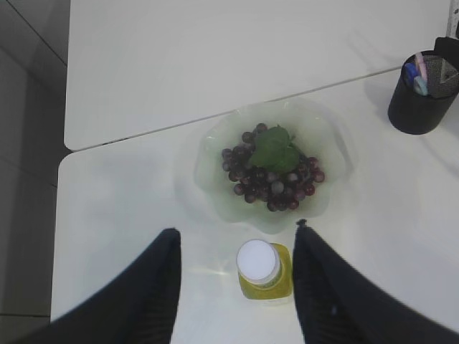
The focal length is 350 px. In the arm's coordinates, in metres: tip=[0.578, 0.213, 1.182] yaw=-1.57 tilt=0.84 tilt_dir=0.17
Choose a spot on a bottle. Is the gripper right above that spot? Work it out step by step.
Bottle: pixel (263, 269)
Going straight down, the gripper lands at: (286, 315)
Error right in the image ≈ -0.011 m
Error up in the image ≈ 0.030 m
Image right, in the arm's axes = (cos(yaw), sin(yaw)) = (cos(-1.57), sin(-1.57)) = (0.001, -1.000)
Image up, in the arm's axes = (-sin(yaw), cos(yaw)) = (1.000, 0.001)
Move = error right × image right + error up × image up = -0.011 × (0.001, -1.000) + 0.030 × (1.000, 0.001) = (0.030, 0.011) m
Target = tip + move = (0.578, 0.213) + (0.030, 0.011) = (0.608, 0.224) m
Length of the move = √(0.030² + 0.011²) = 0.032 m
Lined up (within 0.02 m)? 0.032 ≥ 0.02, so no
